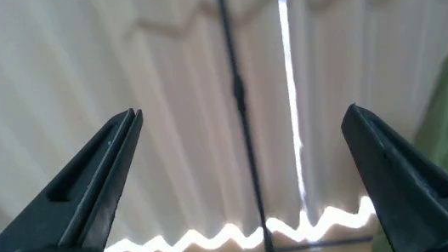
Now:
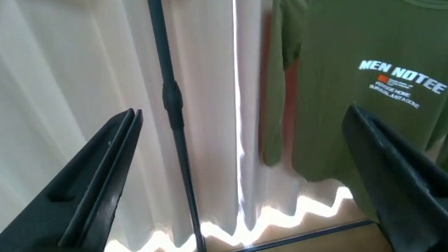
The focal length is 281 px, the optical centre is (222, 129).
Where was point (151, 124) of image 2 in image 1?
[225, 122]
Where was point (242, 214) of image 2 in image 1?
[305, 211]
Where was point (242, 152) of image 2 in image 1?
[301, 145]
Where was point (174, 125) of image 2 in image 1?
[241, 111]
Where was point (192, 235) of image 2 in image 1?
[259, 228]
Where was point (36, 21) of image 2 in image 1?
[152, 47]
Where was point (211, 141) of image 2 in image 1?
[273, 137]
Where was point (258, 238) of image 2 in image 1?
[323, 236]
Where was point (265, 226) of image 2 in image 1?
[330, 224]
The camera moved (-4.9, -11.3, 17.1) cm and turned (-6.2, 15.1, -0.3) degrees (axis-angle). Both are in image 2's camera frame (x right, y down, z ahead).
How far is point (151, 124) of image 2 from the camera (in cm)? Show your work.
Match in image 1: (225, 122)
Lens distortion: small
With the camera's turn undone = (225, 122) rotated by (6.2, -15.1, 0.3) degrees = (149, 90)
Shift in y = 90 - 124 = -34 px
Pixels from centre = 90 - 129 = -39 px
Depth = (focal length · move down - pixels from centre · move ahead) / shift = (281 · (-11.3) - (-39) · 17.1) / (-34) = (-3175.3 - (-666.9)) / (-34) = -2508.4 / (-34) = 73.8 cm
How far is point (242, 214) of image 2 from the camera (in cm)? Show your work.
Match in image 1: (305, 211)
Lens distortion: small
With the camera's turn undone = (305, 211) rotated by (6.2, -15.1, 0.3) degrees = (227, 176)
Shift in y = 176 - 214 = -38 px
Pixels from centre = 176 - 129 = 47 px
Depth = (focal length · move down - pixels from centre · move ahead) / shift = (281 · (-11.3) - 47 · 17.1) / (-38) = (-3175.3 - 803.7) / (-38) = -3979 / (-38) = 104.7 cm
